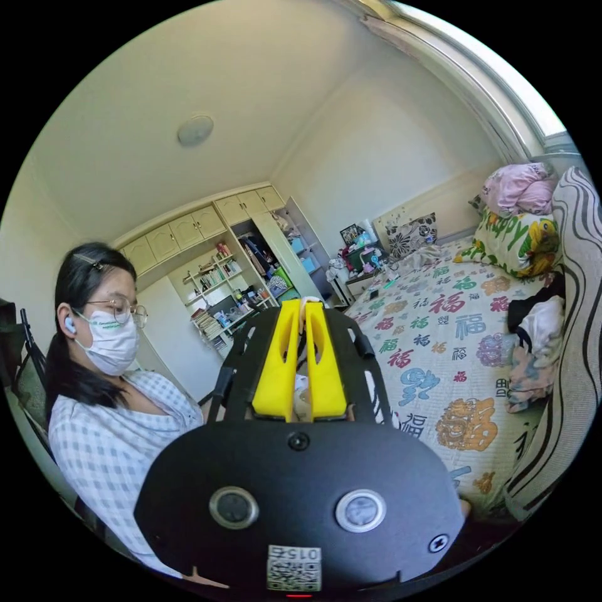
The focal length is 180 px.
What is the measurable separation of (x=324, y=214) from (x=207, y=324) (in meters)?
2.19

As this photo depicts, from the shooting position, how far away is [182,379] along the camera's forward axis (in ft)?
6.98

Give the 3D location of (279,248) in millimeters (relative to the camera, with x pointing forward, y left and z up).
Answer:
(2595, 329, 890)

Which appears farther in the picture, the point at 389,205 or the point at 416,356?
the point at 389,205

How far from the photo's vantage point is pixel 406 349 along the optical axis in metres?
0.62

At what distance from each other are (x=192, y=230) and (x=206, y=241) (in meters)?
0.26

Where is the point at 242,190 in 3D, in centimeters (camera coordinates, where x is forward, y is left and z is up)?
(228.6, 89.6, 177.5)

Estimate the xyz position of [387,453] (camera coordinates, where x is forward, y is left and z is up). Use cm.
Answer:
(3.9, -2.6, -4.5)

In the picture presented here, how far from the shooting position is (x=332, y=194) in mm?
2089

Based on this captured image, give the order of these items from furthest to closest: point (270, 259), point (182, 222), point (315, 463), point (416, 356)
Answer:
1. point (270, 259)
2. point (182, 222)
3. point (416, 356)
4. point (315, 463)

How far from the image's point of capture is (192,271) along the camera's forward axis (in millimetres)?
2360

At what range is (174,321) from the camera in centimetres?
218.1

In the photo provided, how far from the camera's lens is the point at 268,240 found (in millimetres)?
2511

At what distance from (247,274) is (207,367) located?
1528mm

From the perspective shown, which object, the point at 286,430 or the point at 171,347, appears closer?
the point at 286,430

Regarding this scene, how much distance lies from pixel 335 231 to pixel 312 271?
2.657 ft

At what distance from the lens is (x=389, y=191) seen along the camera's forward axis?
1577mm

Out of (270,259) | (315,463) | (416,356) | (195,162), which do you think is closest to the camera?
(315,463)

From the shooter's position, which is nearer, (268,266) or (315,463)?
(315,463)

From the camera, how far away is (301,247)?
2.92 m

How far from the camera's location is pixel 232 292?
2.57m

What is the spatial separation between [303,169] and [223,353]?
9.196 ft

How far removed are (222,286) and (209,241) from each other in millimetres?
702
